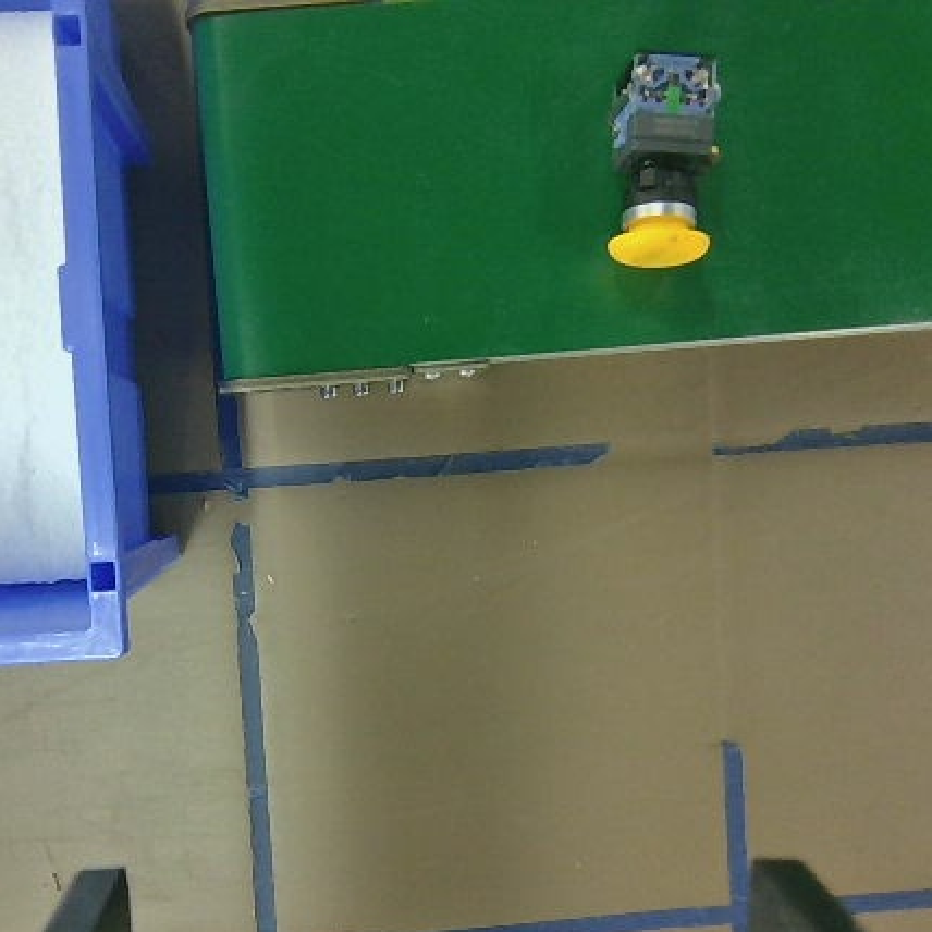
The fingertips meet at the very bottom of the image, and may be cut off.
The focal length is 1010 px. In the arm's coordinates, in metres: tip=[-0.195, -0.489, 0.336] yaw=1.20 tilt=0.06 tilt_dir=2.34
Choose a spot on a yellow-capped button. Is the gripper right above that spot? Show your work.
Yellow-capped button: at (663, 240)
Spot straight below the gripper: (360, 609)
Gap right in the image ≈ 0.120 m
Gap up in the image ≈ 0.158 m
Image right, in the arm's axes = (cos(yaw), sin(yaw)) = (cos(1.20), sin(1.20)) = (0.362, 0.932)
Image up, in the arm's axes = (-sin(yaw), cos(yaw)) = (-0.932, 0.362)
Move = gap right × image right + gap up × image up = 0.120 × (0.362, 0.932) + 0.158 × (-0.932, 0.362) = (-0.104, 0.169) m
Target = tip + move = (-0.195, -0.489) + (-0.104, 0.169) = (-0.299, -0.320) m
Length of the move = √((-0.104)² + 0.169²) = 0.198 m
Lined up (within 0.02 m)? 0.198 ≥ 0.02, so no
